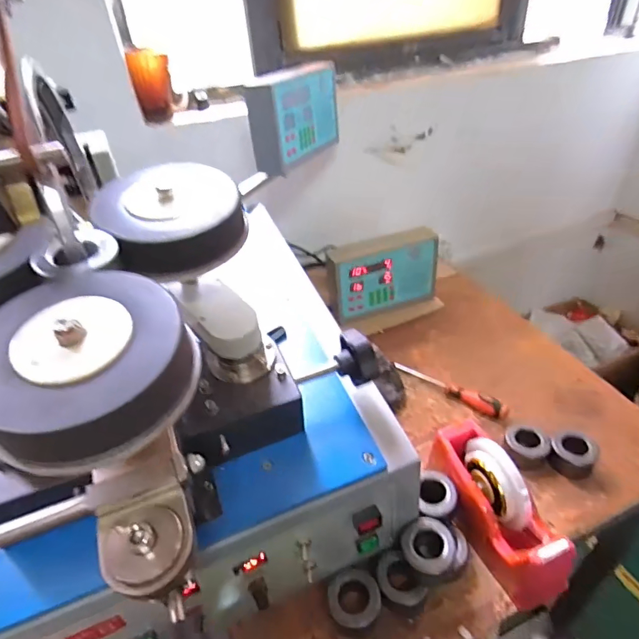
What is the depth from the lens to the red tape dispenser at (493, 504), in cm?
55.0
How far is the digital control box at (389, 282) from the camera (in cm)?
92.2
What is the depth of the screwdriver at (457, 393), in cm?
75.3
